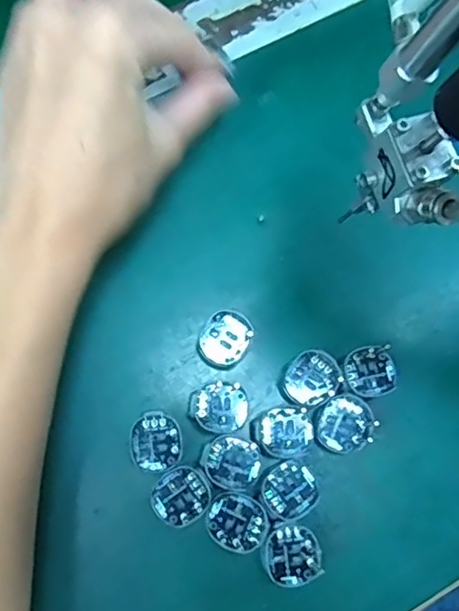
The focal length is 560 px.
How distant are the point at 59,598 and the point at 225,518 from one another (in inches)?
3.33

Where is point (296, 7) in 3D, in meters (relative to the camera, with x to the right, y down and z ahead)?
(0.039, -0.177, 0.343)

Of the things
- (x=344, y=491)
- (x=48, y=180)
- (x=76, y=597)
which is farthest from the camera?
(x=344, y=491)

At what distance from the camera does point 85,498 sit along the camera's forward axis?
0.864ft

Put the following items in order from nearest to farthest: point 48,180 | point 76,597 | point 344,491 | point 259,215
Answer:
point 48,180 → point 76,597 → point 344,491 → point 259,215

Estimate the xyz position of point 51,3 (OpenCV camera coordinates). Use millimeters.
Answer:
(-72, -123, 227)

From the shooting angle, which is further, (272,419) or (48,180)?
(272,419)

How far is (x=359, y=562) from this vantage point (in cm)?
27.3

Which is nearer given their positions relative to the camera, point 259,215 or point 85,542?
point 85,542

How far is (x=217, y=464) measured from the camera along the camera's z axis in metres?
0.265

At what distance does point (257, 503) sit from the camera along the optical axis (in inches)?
10.32

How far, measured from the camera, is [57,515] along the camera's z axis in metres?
0.260

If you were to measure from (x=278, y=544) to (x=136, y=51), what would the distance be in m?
0.221

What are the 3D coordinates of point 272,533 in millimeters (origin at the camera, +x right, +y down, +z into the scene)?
(19, 105, 260)

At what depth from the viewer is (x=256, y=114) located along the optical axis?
0.325 meters

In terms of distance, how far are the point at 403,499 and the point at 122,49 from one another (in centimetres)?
24.2

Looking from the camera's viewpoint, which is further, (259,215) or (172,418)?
(259,215)

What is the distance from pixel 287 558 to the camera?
0.847ft

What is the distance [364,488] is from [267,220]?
0.481 ft

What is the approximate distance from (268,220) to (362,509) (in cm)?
15.6

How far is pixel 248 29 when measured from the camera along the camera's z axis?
1.106ft

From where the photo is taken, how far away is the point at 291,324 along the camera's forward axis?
29.4 cm

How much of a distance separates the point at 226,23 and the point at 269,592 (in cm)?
30.8
